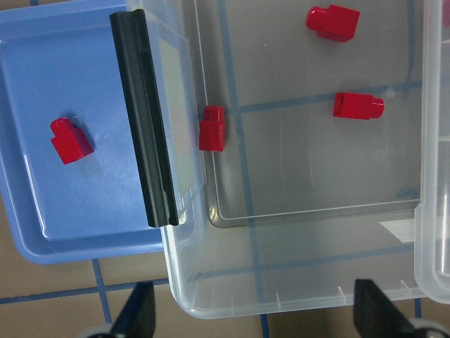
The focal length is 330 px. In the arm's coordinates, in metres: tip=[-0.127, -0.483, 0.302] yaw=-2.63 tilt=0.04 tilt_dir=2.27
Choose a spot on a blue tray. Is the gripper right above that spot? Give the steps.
Blue tray: pixel (77, 210)
Spot straight below the gripper: (235, 178)
Error right in the picture: about -0.226 m
Error up in the picture: about -0.043 m
Picture right, in the arm's axes = (cos(yaw), sin(yaw)) = (cos(-2.63), sin(-2.63)) = (-0.872, -0.490)
Picture up, in the arm's axes = (-sin(yaw), cos(yaw)) = (0.490, -0.872)
Move = error right * picture right + error up * picture up = -0.226 * (-0.872, -0.490) + (-0.043) * (0.490, -0.872) = (0.176, 0.148) m
Goal = tip + move = (-0.127, -0.483) + (0.176, 0.148) = (0.049, -0.335) m
Distance to move = sqrt(0.176^2 + 0.148^2) = 0.230 m
Lined up (within 0.02 m)? 0.230 >= 0.02, so no
